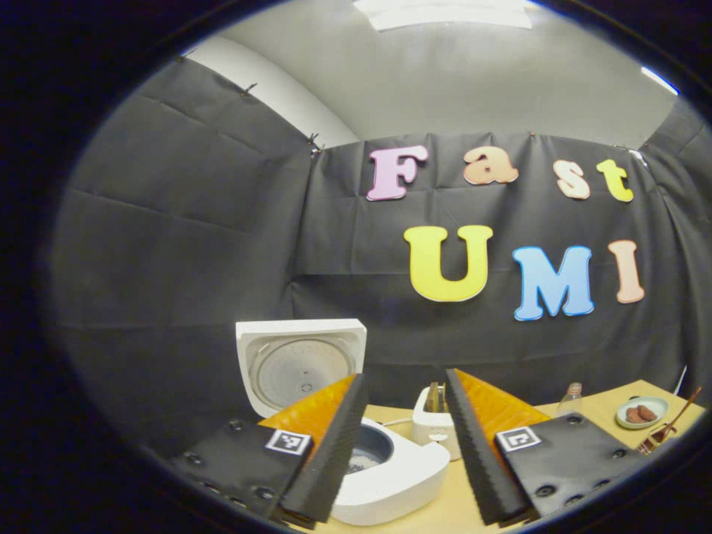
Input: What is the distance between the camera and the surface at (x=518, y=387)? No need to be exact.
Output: I'd estimate 63 cm.
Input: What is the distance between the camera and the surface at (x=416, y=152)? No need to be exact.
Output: I'd estimate 103 cm.
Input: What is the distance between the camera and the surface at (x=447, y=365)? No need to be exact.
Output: I'd estimate 77 cm.
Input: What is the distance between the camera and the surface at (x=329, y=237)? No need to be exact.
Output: I'd estimate 110 cm.
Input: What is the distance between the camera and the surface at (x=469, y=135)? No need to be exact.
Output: I'd estimate 94 cm.
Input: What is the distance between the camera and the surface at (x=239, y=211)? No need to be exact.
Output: I'd estimate 90 cm.
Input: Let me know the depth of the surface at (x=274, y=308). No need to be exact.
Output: I'd estimate 102 cm.
